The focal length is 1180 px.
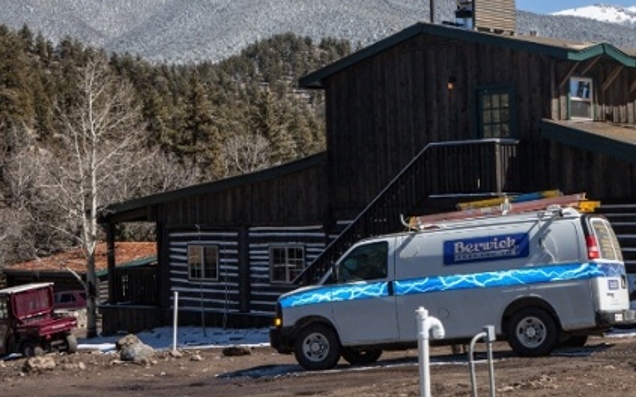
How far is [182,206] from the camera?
1435 inches

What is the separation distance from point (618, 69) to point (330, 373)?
46.7ft

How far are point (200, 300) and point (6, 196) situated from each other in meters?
38.8

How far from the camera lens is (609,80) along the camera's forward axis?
1179 inches

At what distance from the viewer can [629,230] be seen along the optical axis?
1026 inches

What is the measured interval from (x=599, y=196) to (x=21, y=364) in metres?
13.3

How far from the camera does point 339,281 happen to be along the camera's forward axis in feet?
66.8

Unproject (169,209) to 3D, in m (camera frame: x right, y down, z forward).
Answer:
(-4.60, 0.35, 36.77)

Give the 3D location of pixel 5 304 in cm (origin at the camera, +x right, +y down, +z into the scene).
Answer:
(-816, 276, 3128)

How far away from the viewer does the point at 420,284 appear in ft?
64.7

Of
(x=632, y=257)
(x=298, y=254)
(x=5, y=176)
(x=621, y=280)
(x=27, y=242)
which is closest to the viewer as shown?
(x=621, y=280)

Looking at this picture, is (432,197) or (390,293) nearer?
(390,293)

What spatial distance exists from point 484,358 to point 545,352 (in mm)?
1052

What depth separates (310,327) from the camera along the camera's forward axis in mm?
20519

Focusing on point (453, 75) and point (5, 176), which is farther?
point (5, 176)

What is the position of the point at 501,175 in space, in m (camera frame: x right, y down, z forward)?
(4.25, -0.54, 27.35)

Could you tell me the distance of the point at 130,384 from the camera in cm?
2185

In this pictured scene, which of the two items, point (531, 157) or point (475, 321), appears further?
point (531, 157)

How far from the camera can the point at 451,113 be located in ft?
97.8

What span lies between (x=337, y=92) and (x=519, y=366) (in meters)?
15.8

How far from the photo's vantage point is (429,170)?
1120 inches

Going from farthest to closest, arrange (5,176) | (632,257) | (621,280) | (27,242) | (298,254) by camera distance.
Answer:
(5,176) > (27,242) > (298,254) > (632,257) > (621,280)

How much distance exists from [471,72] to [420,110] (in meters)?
1.81
